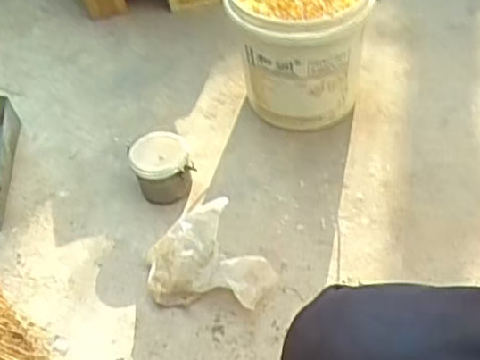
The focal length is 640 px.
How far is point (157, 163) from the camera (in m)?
1.087
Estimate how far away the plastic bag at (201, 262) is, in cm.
97.3
